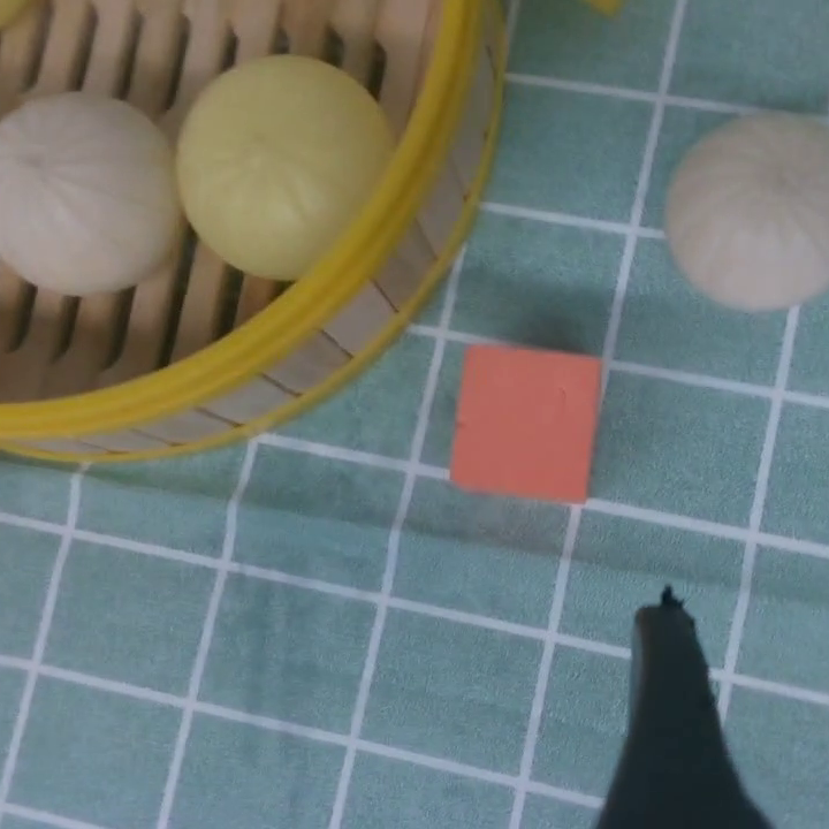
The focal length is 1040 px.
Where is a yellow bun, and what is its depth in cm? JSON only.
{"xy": [287, 134], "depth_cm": 24.5}
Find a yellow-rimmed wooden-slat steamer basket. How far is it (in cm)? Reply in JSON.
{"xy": [251, 364], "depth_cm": 24.3}
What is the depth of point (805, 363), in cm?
28.6
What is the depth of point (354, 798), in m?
0.285
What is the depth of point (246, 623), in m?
0.295
